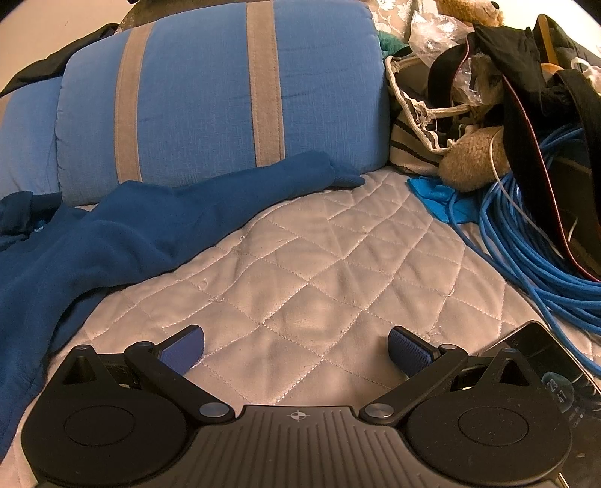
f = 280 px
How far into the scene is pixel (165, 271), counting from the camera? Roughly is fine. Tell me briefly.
Roughly 0.23 meters from the viewpoint.
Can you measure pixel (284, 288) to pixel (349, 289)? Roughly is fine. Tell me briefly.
About 0.05 meters, straight-line.
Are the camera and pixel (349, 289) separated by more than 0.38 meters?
No.
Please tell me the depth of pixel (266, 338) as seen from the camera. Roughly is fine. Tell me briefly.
Close to 0.16 meters.
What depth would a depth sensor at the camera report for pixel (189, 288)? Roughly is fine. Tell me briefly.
About 0.21 meters from the camera.
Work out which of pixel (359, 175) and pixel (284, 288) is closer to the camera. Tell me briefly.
Going with pixel (284, 288).
